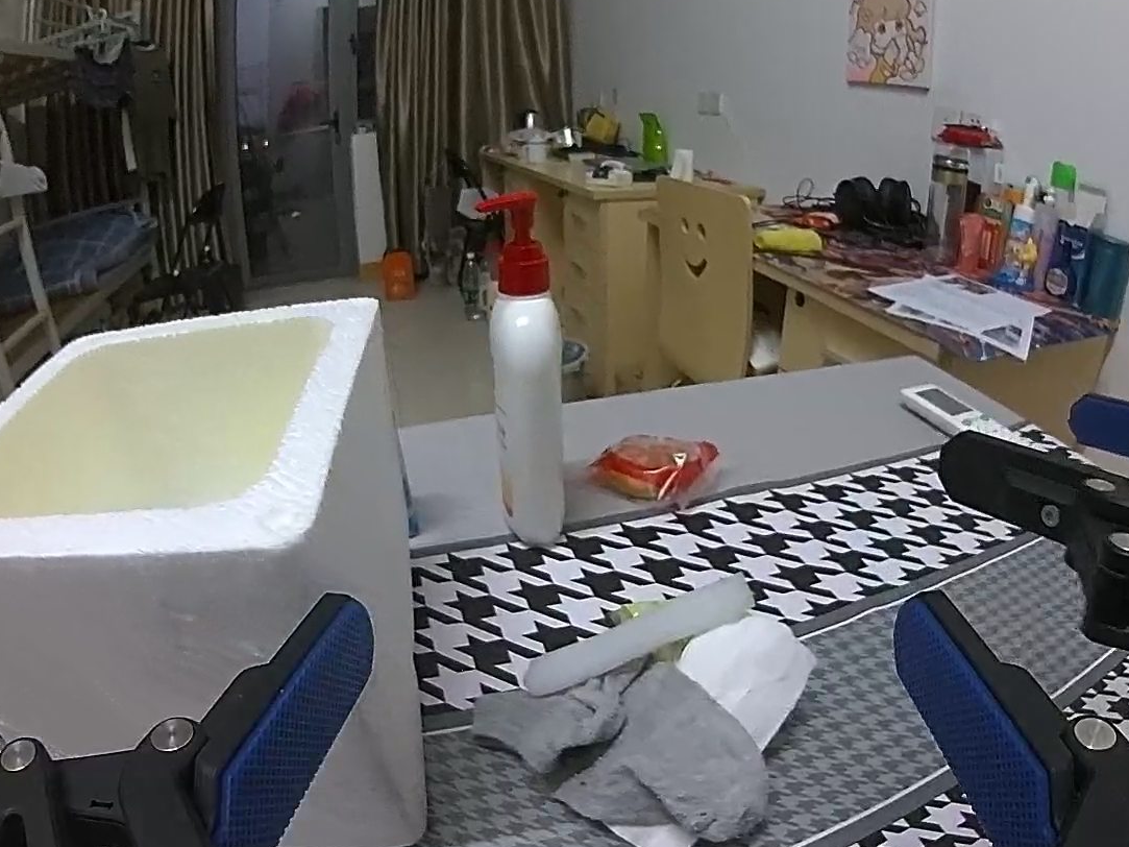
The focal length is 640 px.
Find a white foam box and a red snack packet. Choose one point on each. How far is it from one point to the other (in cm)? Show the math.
White foam box: pixel (148, 521), depth ~ 12.1 cm
Red snack packet: pixel (656, 468), depth ~ 41.1 cm
Gap across the image ~ 13.3 cm
Depth gap = 41.1 - 12.1 = 29.0 cm
Total distance = sqrt(gap across the image**2 + depth gap**2) = sqrt(13.3**2 + 29.0**2) = 31.9 cm
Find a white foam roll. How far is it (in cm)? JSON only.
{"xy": [638, 637], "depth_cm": 26.4}
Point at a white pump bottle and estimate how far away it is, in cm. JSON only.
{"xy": [525, 395], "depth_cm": 32.6}
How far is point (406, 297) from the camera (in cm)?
315.0
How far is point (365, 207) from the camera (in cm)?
336.5
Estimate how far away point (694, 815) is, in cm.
18.8
